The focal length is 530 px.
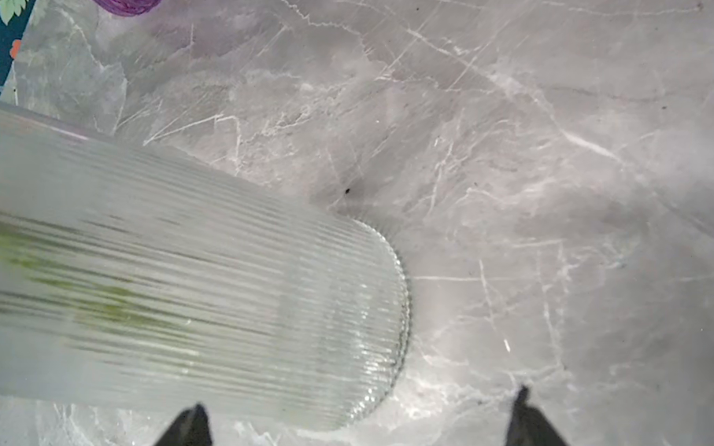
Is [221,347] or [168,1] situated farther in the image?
[168,1]

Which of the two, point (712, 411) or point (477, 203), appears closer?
point (712, 411)

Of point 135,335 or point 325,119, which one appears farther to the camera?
point 325,119

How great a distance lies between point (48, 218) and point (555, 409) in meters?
0.163

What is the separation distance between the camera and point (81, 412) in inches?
14.57

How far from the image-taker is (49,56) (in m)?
0.649

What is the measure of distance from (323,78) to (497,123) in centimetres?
11.9

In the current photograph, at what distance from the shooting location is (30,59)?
70.3 centimetres

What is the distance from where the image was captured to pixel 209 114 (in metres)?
0.372

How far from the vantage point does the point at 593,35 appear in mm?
207

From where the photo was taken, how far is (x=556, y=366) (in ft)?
0.624

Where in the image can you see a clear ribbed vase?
(53, 281)

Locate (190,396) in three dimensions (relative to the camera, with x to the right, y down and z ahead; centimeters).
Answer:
(-4.9, 4.6, 16.5)

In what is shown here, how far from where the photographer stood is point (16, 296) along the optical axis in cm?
12.9

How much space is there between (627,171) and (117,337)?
0.559 ft

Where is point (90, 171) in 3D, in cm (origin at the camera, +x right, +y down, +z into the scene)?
(-7.3, -1.4, 14.5)

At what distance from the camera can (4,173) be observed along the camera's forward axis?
0.421 feet

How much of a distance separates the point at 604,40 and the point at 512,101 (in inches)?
1.65
